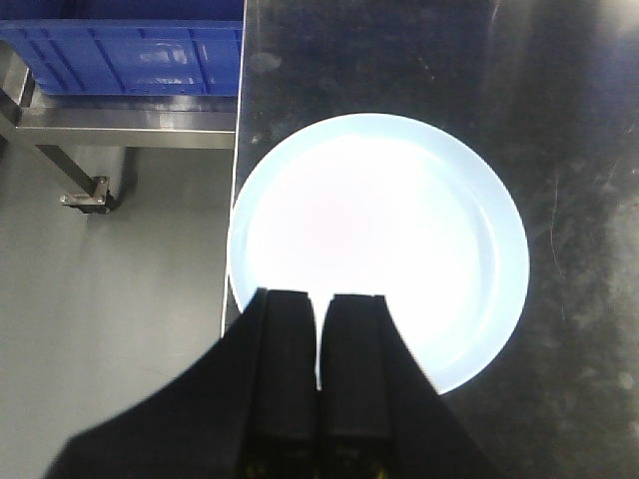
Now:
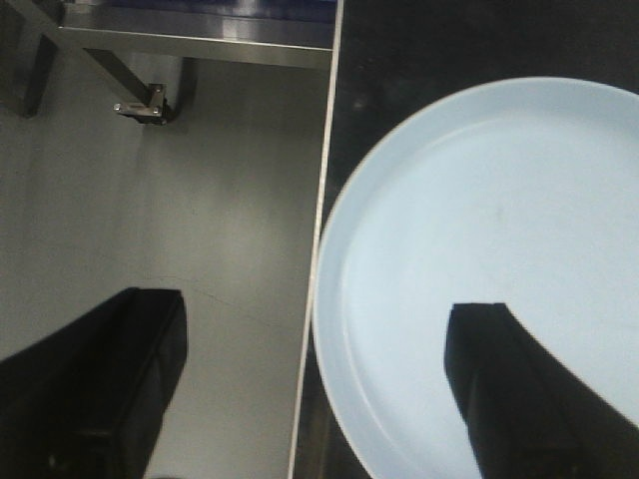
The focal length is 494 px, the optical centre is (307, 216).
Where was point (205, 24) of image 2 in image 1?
[145, 118]
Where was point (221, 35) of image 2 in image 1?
[159, 126]
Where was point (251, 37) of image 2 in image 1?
[186, 126]
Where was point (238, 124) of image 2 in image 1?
[178, 208]
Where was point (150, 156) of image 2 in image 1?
[94, 243]
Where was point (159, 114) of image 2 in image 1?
[103, 203]
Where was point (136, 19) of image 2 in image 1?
[84, 117]
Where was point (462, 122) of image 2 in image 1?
[318, 143]
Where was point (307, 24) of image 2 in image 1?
[232, 114]
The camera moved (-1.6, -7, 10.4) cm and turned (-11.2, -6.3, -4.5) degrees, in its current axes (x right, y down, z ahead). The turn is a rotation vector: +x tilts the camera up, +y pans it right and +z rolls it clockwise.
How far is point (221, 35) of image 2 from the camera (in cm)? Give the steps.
Same point in image 1: (159, 126)
Lens distortion: small
Corrected for the turn = (159, 126) rotated by (11.2, 6.3, 4.5) degrees = (221, 15)
Parallax in y = 15 - 35 = -20 px
Pixels from centre = 15 - 216 = -201 px
Depth = (focal length * move down - pixels from centre * move ahead) / parallax = (494 * (-7) - (-201) * 10.4) / (-20) = (-3458 - (-2090.4)) / (-20) = -1367.6 / (-20) = 68.4 cm
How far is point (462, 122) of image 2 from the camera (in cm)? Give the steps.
Same point in image 1: (318, 143)
Lens distortion: small
Corrected for the turn = (318, 143) rotated by (11.2, 6.3, 4.5) degrees = (385, 42)
Parallax in y = 42 - 122 = -80 px
Pixels from centre = 42 - 216 = -174 px
Depth = (focal length * move down - pixels from centre * move ahead) / parallax = (494 * (-7) - (-174) * 10.4) / (-80) = (-3458 - (-1809.6)) / (-80) = -1648.4 / (-80) = 20.6 cm
